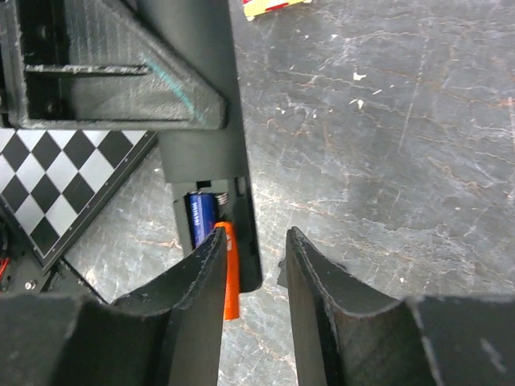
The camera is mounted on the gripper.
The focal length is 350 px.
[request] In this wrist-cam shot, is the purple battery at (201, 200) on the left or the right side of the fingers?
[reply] From what I can see, left.
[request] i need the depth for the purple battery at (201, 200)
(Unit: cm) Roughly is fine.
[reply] Close to 15 cm.
